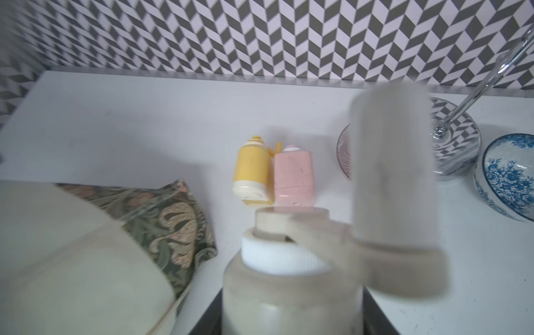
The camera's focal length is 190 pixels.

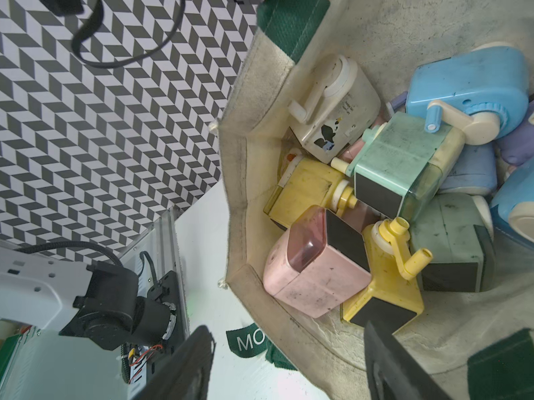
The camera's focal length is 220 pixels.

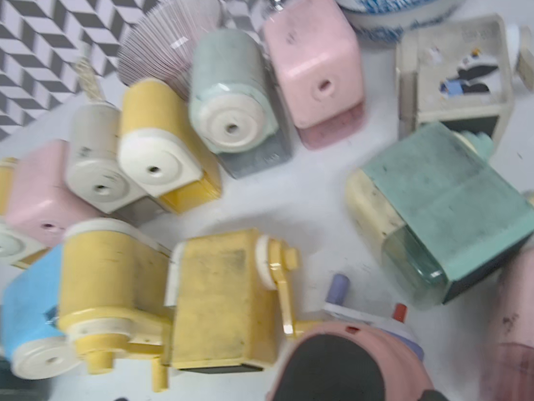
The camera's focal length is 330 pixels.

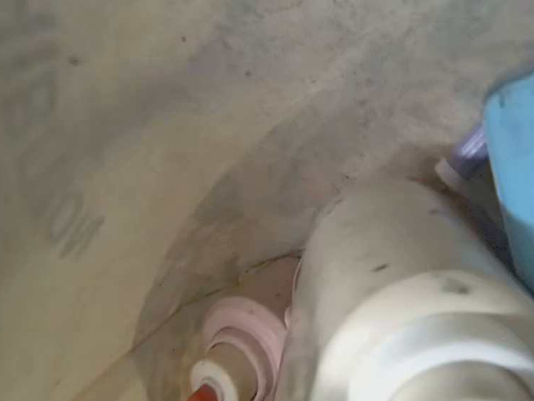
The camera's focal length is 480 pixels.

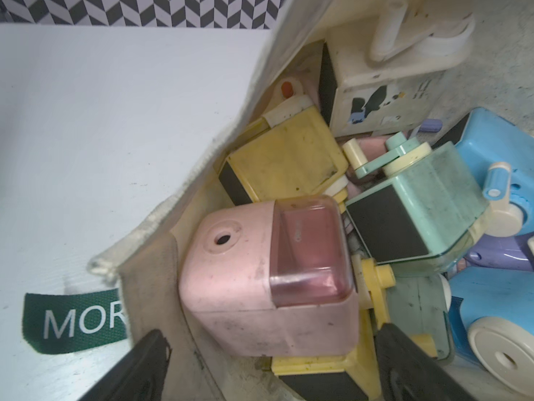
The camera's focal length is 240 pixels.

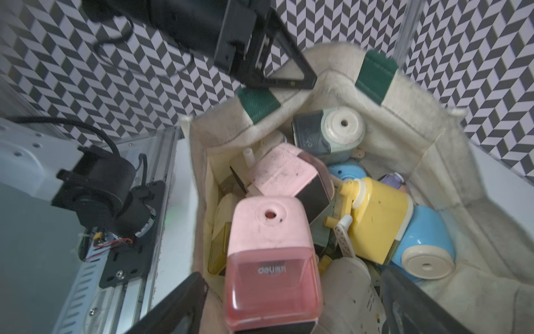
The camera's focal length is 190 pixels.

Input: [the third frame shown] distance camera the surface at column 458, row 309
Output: 20.0 cm.
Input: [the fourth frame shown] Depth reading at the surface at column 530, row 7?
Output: 10.3 cm.
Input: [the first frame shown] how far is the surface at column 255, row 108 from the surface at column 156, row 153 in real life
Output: 21.5 cm.
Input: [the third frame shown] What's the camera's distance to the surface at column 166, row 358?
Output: 20.1 cm.
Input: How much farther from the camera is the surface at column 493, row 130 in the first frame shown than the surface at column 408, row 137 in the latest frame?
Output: 14.5 cm.
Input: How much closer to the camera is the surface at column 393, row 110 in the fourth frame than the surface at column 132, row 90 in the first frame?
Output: 31.9 cm.
